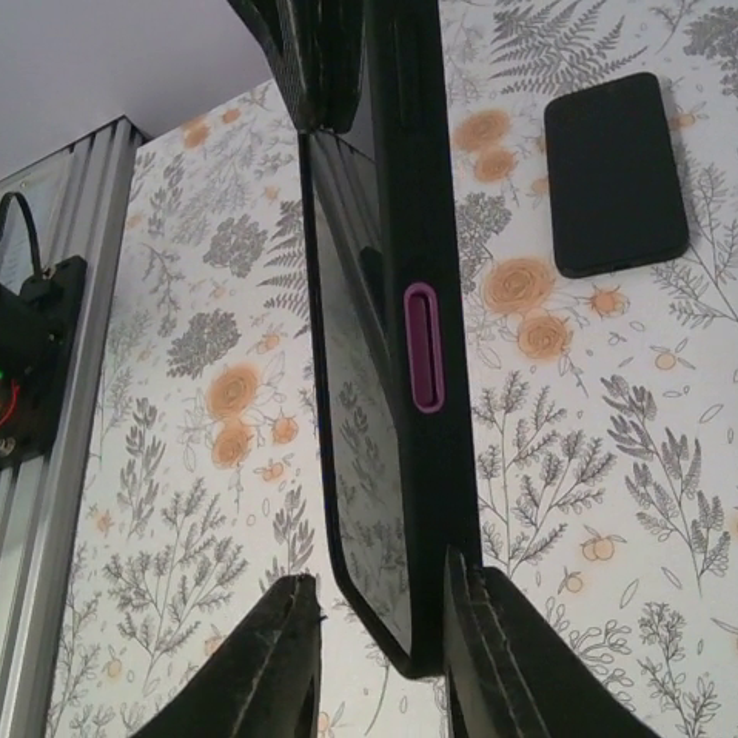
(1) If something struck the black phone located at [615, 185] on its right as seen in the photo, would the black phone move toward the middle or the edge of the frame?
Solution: The middle.
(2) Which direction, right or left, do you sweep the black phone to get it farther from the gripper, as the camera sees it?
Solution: Right.
